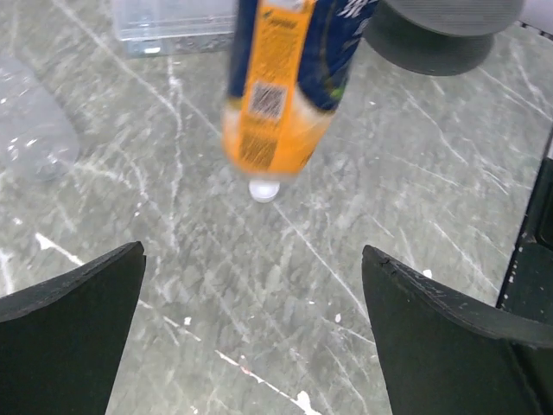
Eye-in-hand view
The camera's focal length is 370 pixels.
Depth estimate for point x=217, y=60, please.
Close to 47.5 centimetres.
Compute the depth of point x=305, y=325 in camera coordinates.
Roughly 35.4 centimetres from the viewpoint.
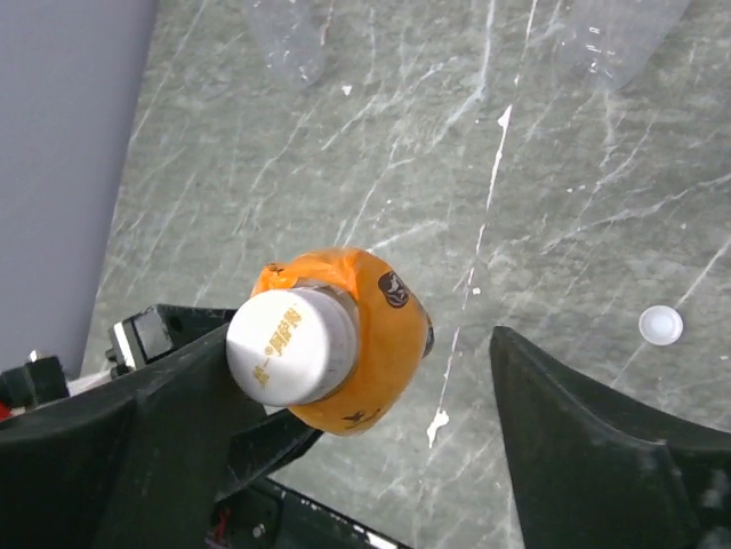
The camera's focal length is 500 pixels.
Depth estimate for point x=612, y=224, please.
Close to 41.2 centimetres.
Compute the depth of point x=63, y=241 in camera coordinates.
Roughly 66.6 centimetres from the viewpoint.
